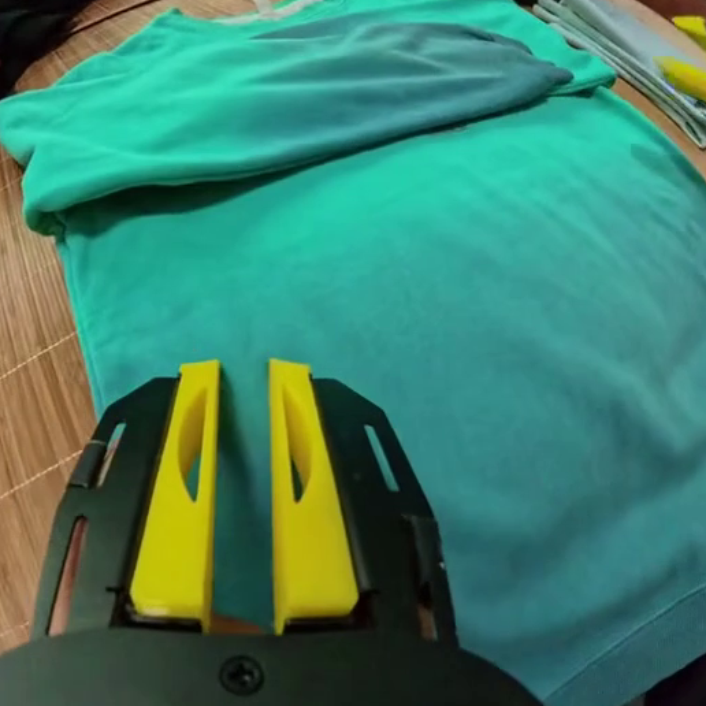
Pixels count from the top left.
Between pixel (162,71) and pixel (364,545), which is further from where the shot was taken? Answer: pixel (162,71)
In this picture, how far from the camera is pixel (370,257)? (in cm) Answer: 21.2
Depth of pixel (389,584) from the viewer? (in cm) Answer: 6.6
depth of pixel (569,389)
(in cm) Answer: 19.3
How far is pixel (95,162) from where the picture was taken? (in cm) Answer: 19.5
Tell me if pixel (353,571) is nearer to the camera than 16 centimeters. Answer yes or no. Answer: yes
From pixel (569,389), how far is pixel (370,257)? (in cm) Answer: 12.7
